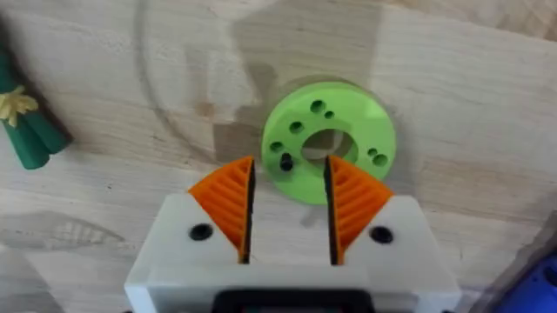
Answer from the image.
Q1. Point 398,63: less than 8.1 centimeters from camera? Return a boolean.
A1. false

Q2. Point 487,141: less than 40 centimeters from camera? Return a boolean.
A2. true

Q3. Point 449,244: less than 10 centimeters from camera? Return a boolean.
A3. false

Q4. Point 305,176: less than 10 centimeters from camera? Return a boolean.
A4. false

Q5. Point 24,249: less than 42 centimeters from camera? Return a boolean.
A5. true

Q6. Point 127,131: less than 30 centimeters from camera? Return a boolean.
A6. true

